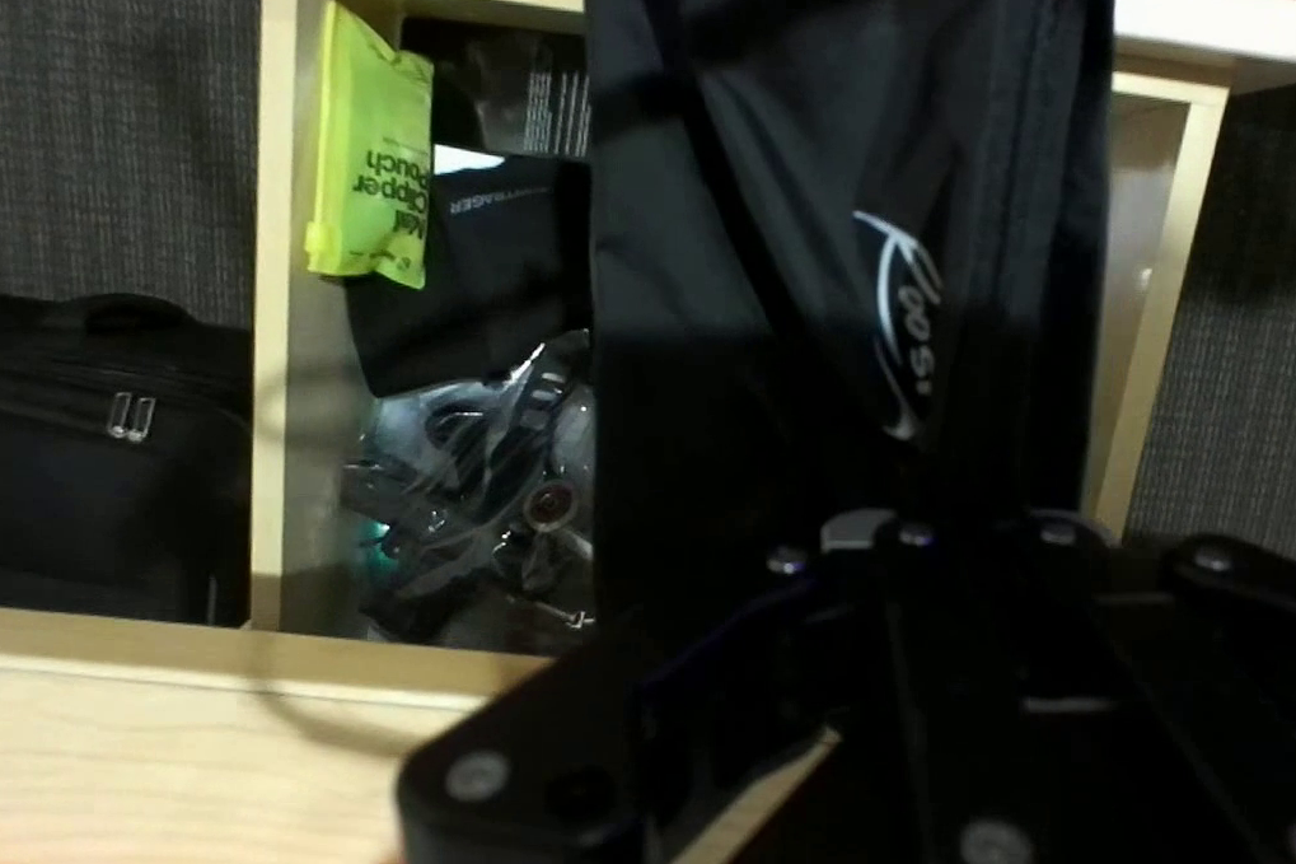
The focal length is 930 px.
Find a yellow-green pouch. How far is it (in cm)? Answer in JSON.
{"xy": [377, 158], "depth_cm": 35.7}
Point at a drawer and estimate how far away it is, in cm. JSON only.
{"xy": [268, 456], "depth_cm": 34.9}
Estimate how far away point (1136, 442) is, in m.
0.348
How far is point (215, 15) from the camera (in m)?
0.901
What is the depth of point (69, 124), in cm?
92.6
